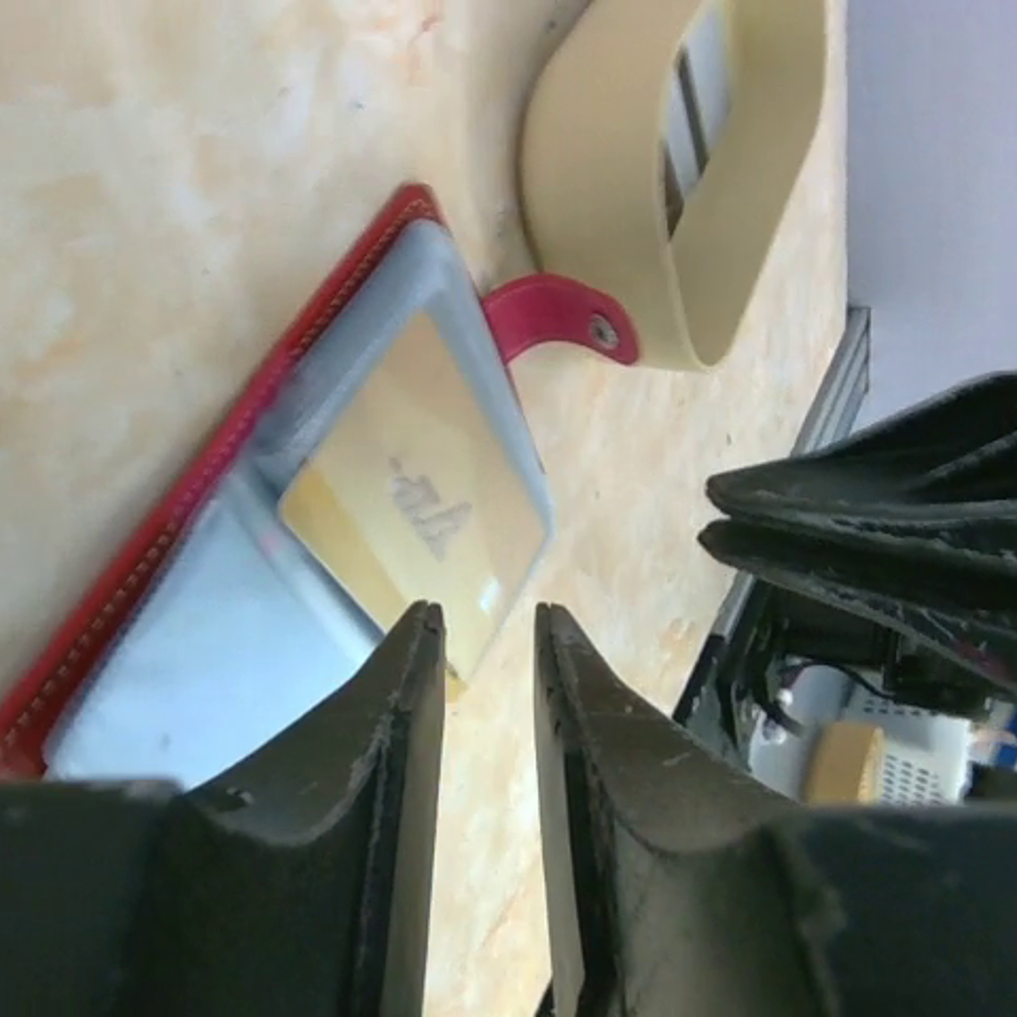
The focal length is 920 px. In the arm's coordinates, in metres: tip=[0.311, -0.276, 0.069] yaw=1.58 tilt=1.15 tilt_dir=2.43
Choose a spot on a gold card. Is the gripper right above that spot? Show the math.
Gold card: at (407, 507)
Where the gripper would land: (276, 592)
Offset right in the image: about 0.032 m
Offset up in the image: about 0.014 m
Image right, in the arm's axes = (cos(yaw), sin(yaw)) = (cos(1.58), sin(1.58)) = (-0.009, 1.000)
Image up, in the arm's axes = (-sin(yaw), cos(yaw)) = (-1.000, -0.009)
Move = offset right * image right + offset up * image up = 0.032 * (-0.009, 1.000) + 0.014 * (-1.000, -0.009) = (-0.014, 0.032) m
Target = tip + move = (0.311, -0.276) + (-0.014, 0.032) = (0.297, -0.244) m
Distance to move = sqrt((-0.014)^2 + 0.032^2) = 0.035 m
Lined up (within 0.02 m)? 0.035 >= 0.02, so no
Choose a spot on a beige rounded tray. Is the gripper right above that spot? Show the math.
Beige rounded tray: at (600, 232)
Where the gripper would land: (276, 592)
Offset right in the image: about 0.101 m
Offset up in the image: about 0.080 m
Image right, in the arm's axes = (cos(yaw), sin(yaw)) = (cos(1.58), sin(1.58)) = (-0.009, 1.000)
Image up, in the arm's axes = (-sin(yaw), cos(yaw)) = (-1.000, -0.009)
Move = offset right * image right + offset up * image up = 0.101 * (-0.009, 1.000) + 0.080 * (-1.000, -0.009) = (-0.081, 0.100) m
Target = tip + move = (0.311, -0.276) + (-0.081, 0.100) = (0.230, -0.176) m
Distance to move = sqrt((-0.081)^2 + 0.100^2) = 0.129 m
Lined up (within 0.02 m)? 0.129 >= 0.02, so no
